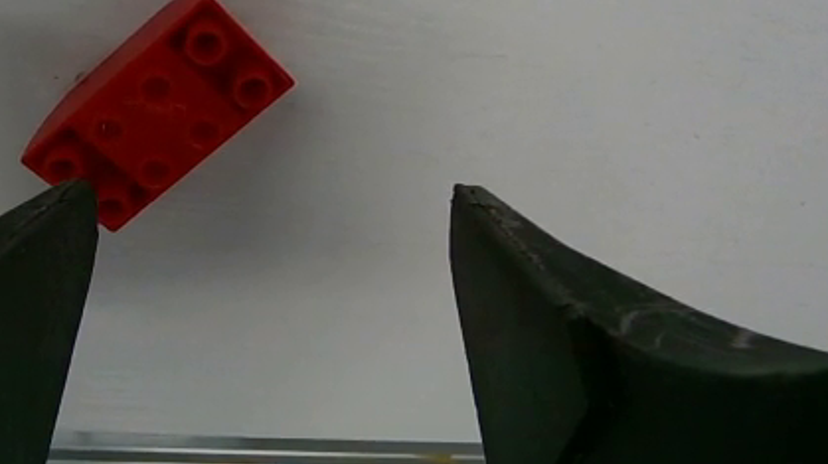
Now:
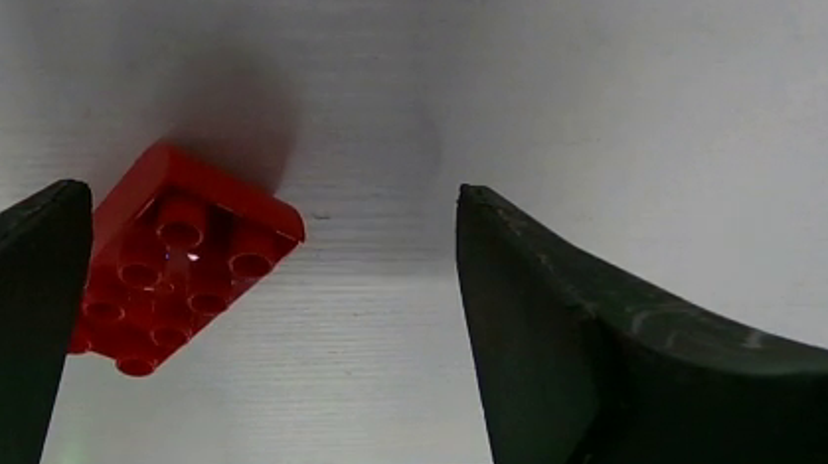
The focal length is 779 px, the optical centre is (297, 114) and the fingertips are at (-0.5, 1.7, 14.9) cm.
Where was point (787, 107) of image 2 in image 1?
[631, 50]
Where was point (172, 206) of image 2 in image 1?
[203, 24]
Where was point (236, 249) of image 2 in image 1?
[243, 74]
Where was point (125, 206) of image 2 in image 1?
[151, 35]
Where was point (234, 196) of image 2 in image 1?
[250, 32]
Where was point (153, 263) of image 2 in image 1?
[171, 77]
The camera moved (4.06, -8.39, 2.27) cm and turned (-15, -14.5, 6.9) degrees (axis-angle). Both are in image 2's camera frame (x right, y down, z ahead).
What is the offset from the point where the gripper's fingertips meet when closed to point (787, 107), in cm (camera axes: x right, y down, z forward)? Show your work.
In image 1: (631, 50)
Lens distortion: small
With the camera's turn undone = (631, 50) rotated by (15, 14.5, -6.9) degrees = (910, -260)
Shift in y = -260 - 107 = -367 px
Pixels from centre = -260 - 114 = -374 px
Depth = (focal length * move down - pixels from centre * move ahead) / shift = (779 * (-8.39) - (-374) * 2.27) / (-367) = (-6535.81 - (-848.98)) / (-367) = -5686.83 / (-367) = 15.5 cm
Right of the camera ≈ 9.9 cm
Down from the camera ≈ -0.1 cm
From the fingertips = (right, down, depth) - fingertips = (9.9, -0.1, 15.5) - (-0.5, 1.7, 14.9) = (10.4, -1.8, 0.6) cm
Between the fingers? no
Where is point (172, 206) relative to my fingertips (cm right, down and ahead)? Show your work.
In image 1: (203, 24)
Lens distortion: small
With the camera's turn undone = (203, 24) rotated by (15, 14.5, -6.9) degrees = (378, -194)
Shift in y = -194 - 206 = -400 px
Pixels from centre = -194 - 114 = -308 px
Depth = (focal length * move down - pixels from centre * move ahead) / shift = (779 * (-8.39) - (-308) * 2.27) / (-400) = (-6535.81 - (-699.16)) / (-400) = -5836.65 / (-400) = 14.6 cm
Right of the camera = (x - centre x) * depth / focal length = (172 - 297) * 14.6 / 779 = -2.3 cm
Down from the camera = (y - centre y) * depth / focal length = (206 - 114) * 14.6 / 779 = 1.7 cm
From the fingertips = (right, down, depth) - fingertips = (-2.3, 1.7, 14.6) - (-0.5, 1.7, 14.9) = (-1.8, 0.0, -0.3) cm
Between the fingers? yes
